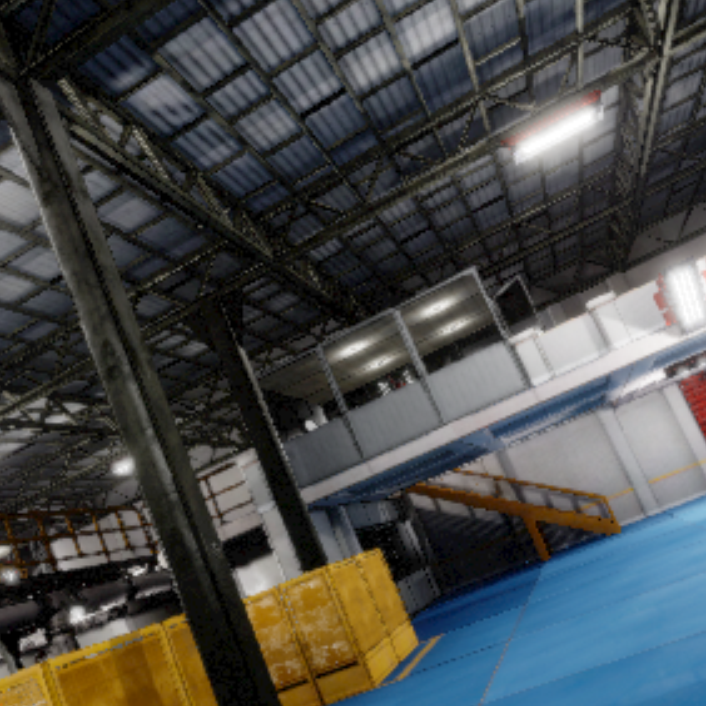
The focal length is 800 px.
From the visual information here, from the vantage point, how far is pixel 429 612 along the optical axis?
23.7 m

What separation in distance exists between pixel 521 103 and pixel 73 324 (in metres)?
9.96

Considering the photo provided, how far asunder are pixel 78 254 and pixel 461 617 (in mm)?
14281

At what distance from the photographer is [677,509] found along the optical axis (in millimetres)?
25872

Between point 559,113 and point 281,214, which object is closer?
point 559,113

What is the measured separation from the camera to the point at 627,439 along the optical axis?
28.2 metres

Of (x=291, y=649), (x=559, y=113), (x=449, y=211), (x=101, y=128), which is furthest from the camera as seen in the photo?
(x=449, y=211)

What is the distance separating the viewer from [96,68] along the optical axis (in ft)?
35.0

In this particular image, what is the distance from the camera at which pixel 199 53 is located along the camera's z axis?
1129cm

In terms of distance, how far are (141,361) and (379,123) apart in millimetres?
8723

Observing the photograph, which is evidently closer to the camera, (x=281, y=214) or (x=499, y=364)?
(x=281, y=214)

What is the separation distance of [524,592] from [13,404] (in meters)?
12.7

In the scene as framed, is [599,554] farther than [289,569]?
Yes

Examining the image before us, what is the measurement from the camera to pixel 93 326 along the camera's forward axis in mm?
7897

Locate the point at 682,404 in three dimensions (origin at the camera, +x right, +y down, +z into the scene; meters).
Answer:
(10.89, 1.90, 27.80)

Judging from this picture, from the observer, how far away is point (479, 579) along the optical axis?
94.3 ft

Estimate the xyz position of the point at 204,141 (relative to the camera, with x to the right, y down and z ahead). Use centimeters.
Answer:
(-245, -332, 1321)

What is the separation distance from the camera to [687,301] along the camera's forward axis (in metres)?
16.7

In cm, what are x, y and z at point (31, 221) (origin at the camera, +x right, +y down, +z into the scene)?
(-534, -211, 1312)

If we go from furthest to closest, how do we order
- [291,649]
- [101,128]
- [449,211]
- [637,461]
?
[637,461], [449,211], [291,649], [101,128]

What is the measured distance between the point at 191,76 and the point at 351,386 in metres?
14.0

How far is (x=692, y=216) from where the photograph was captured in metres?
28.9

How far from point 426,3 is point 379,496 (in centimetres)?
1577
